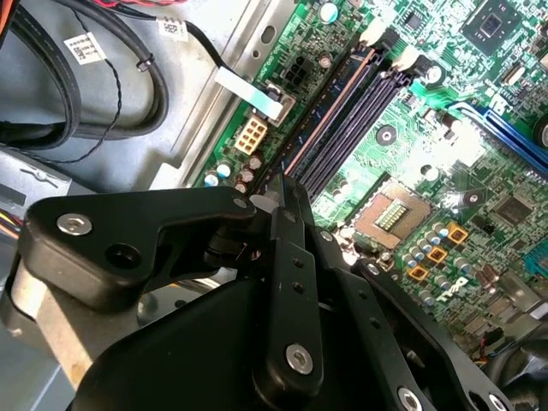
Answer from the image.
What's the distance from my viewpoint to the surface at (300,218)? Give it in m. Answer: 0.125 m.
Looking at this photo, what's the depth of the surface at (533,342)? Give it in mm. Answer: 201 mm.
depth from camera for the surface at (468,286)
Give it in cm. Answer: 25.1 cm.
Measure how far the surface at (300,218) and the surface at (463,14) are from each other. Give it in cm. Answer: 13.9 cm.
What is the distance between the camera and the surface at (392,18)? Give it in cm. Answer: 16.8 cm.
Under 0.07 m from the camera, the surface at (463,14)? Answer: No.
